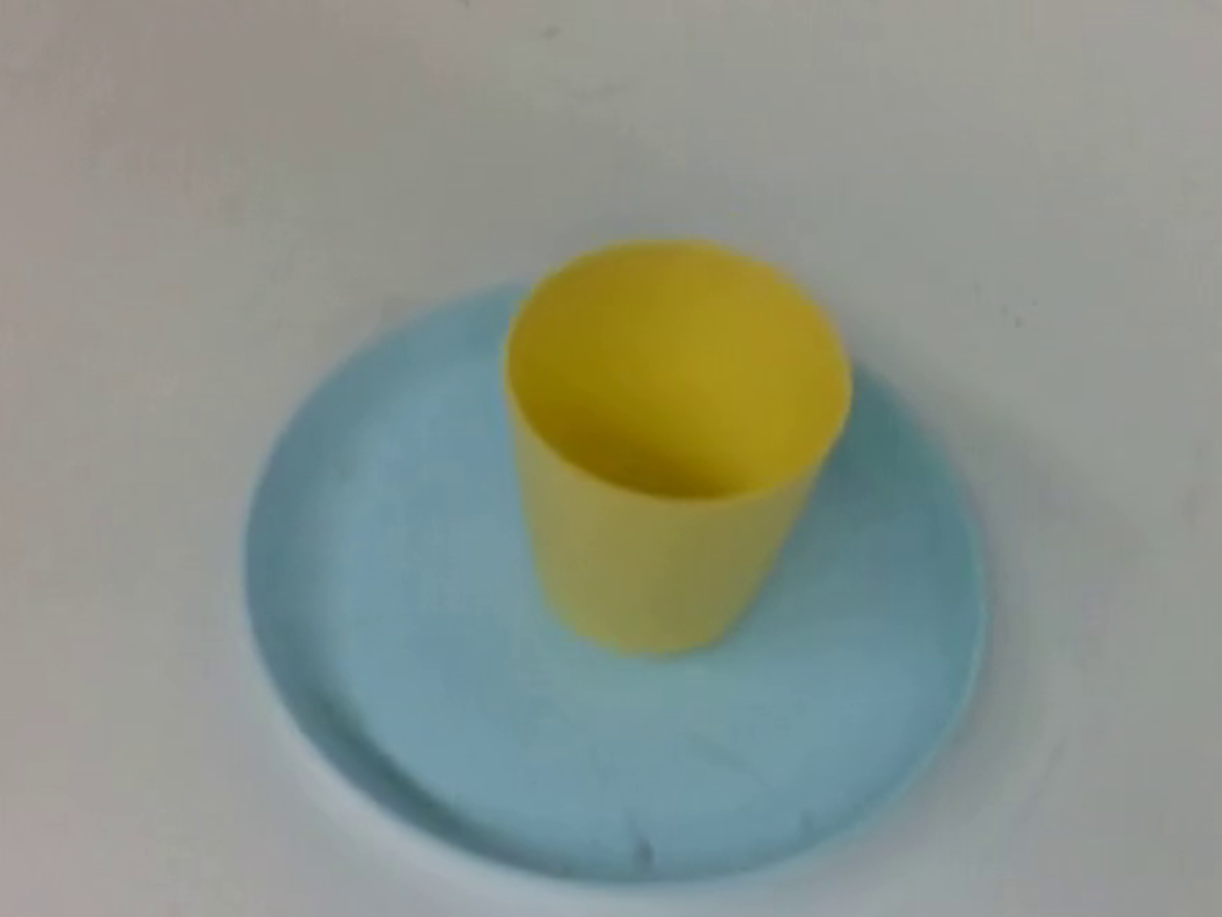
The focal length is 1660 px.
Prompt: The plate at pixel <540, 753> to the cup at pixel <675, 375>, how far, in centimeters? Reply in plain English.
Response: The plate at pixel <540, 753> and the cup at pixel <675, 375> sit about 9.7 centimeters from each other.

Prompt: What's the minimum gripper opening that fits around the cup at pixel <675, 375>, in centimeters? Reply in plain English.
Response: To fit around the cup at pixel <675, 375>, the fingers should spread 7.2 centimeters.

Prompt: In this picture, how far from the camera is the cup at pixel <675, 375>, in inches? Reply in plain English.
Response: From where the picture was taken, the cup at pixel <675, 375> is about 15.7 inches away.

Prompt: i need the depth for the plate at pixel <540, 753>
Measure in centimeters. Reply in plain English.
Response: The plate at pixel <540, 753> appears at a camera distance of 40.3 centimeters.

